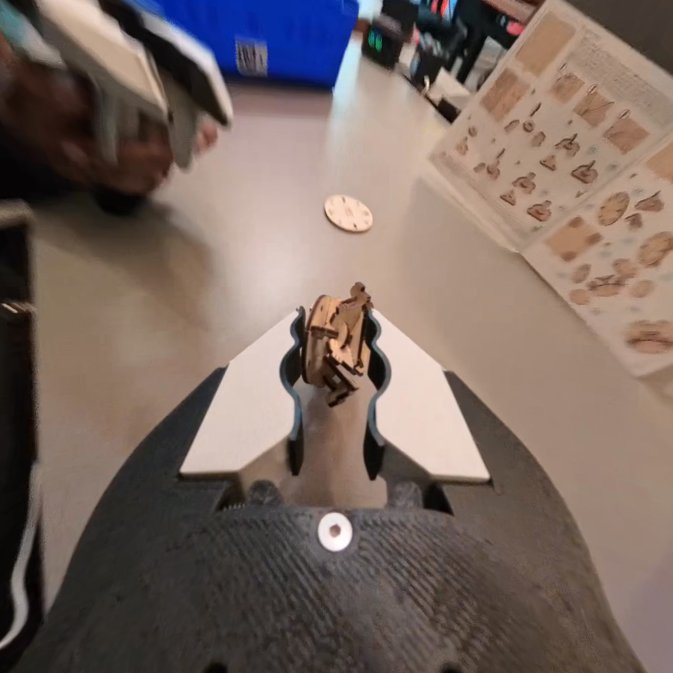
(1) What is the depth value of the wooden assembly near <337, 342>?
Solution: The camera is separated from the wooden assembly near <337, 342> by 13.3 cm.
(2) Is it the case that the spot at <110, 153> is closer to the camera than the spot at <49, 239>?
Solution: yes
(3) camera to the spot at <491, 373> distance pls
Solution: As far as I can tell, the spot at <491, 373> is 24.6 cm from the camera.
(4) camera-to-spot at <615, 541> minus camera-to-spot at <125, 444>?
Solution: The spot at <615, 541> is more remote from the camera than the spot at <125, 444> by 4.8 cm.
(5) depth of the spot at <461, 172>
Solution: From the lens, the spot at <461, 172> is about 36.5 cm away.
(6) depth from camera for the spot at <2, 535>
Solution: The z-distance from the camera to the spot at <2, 535> is 12.5 cm.
